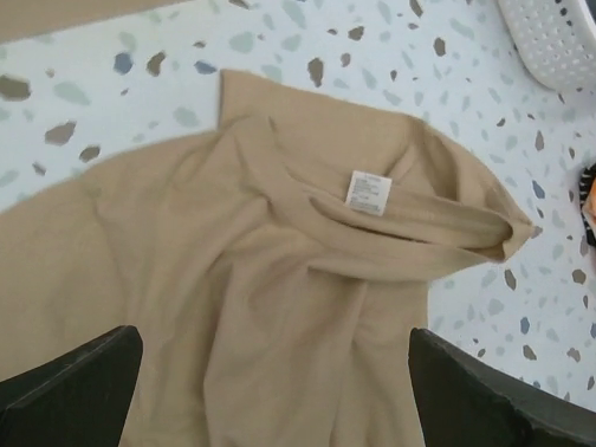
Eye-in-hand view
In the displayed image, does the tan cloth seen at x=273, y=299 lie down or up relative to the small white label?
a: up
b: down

b

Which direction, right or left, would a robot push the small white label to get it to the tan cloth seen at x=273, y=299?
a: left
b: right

a

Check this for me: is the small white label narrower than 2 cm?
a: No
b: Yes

a

